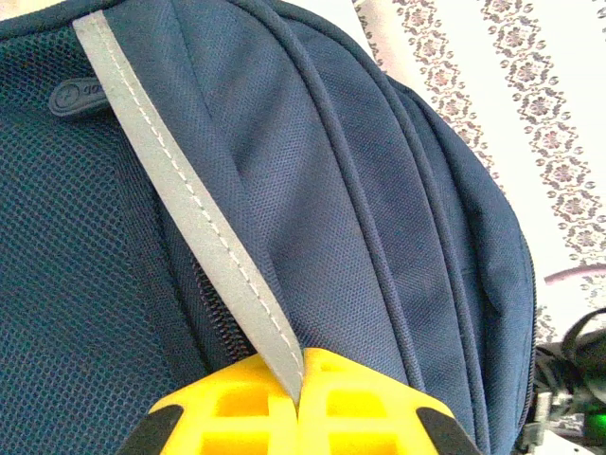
Operator: Camera distance of pixel <100, 252>?
1. 1.7 in
2. 0.8 in
3. 3.6 in
Robot: 3
Operator: Could you tell me how far apart pixel <589, 140> and pixel <497, 49> really are?
1. 1.9 in
2. 8.2 in
3. 17.0 in
4. 4.0 in
Robot: 2
Operator: depth of pixel <476, 29>
1. 41.2 in
2. 25.0 in
3. 15.2 in
4. 67.6 in
Robot: 2
Operator: Please give distance of pixel <476, 29> from pixel <100, 252>.
1. 56.4 in
2. 29.2 in
Robot: 2
Operator: Give me the range from the camera to pixel <119, 441>.
1. 0.8 in
2. 1.3 in
3. 3.4 in
4. 2.1 in
Robot: 3
Operator: How far away from the viewer does pixel <297, 146> sit?
1. 8.4 in
2. 3.9 in
Robot: 2
Operator: How far from the camera would you say pixel <589, 140> is?
1. 22.9 in
2. 39.8 in
Robot: 1
Operator: How far into the scene is pixel <186, 377>, counting from the camera?
1. 1.6 in
2. 7.5 in
3. 3.4 in
Robot: 3
